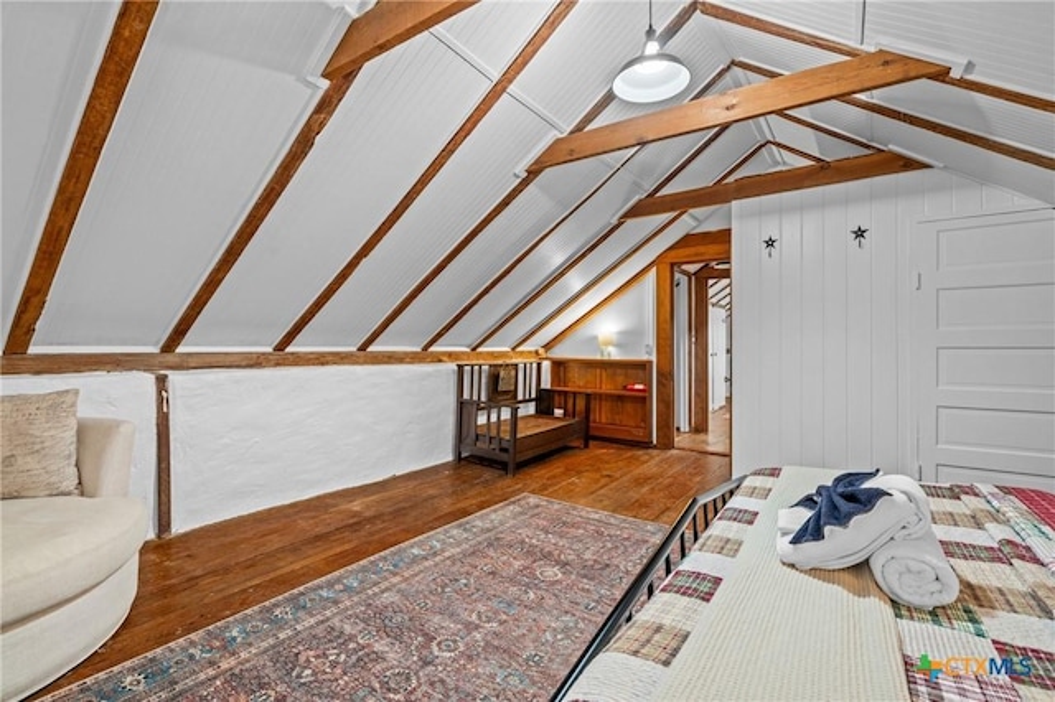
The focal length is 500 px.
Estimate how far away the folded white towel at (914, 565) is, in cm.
116.5
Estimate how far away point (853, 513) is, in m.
1.271
